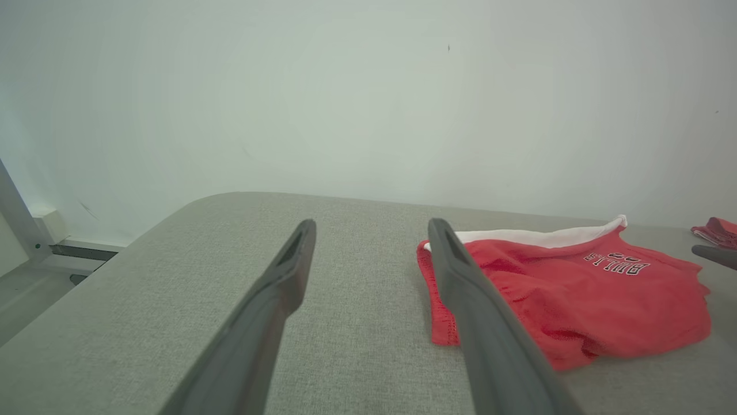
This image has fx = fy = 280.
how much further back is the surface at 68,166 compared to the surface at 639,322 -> About 431 mm.
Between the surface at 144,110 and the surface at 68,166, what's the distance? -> About 283 mm.
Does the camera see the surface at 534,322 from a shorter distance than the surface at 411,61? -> Yes.
